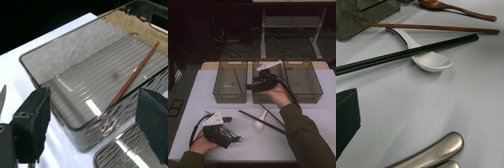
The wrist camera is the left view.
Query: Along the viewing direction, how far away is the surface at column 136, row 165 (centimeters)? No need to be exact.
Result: 20 centimeters
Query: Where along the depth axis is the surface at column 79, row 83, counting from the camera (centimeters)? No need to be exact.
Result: 30 centimeters
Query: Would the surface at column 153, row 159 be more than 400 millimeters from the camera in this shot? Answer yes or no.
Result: no
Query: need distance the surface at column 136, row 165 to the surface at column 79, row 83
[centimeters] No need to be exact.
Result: 16 centimeters
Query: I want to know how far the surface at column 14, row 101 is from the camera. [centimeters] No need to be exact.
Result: 29 centimeters
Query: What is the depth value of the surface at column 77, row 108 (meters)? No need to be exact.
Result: 0.26 meters
